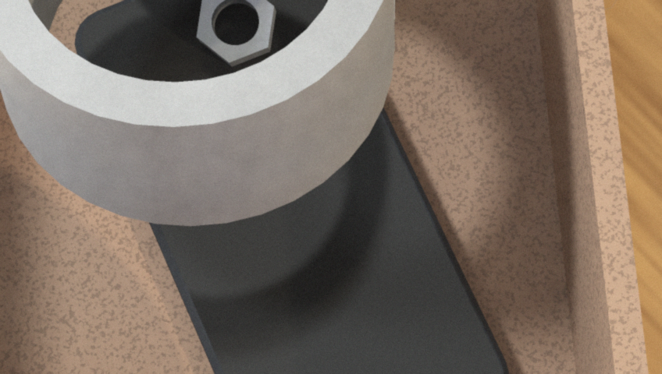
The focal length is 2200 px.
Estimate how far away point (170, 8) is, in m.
0.601
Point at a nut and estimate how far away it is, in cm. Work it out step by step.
Location: (243, 50)
Edge pixels: (197, 33), (272, 33)
Span in the image = 272 - 197 = 75 px
Actual span ≈ 2.0 cm
Depth = focal length · actual span / span in the image = 2200 · 2.0 / 75 = 58.7 cm
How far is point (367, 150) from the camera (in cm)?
58.6
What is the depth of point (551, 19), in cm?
57.5
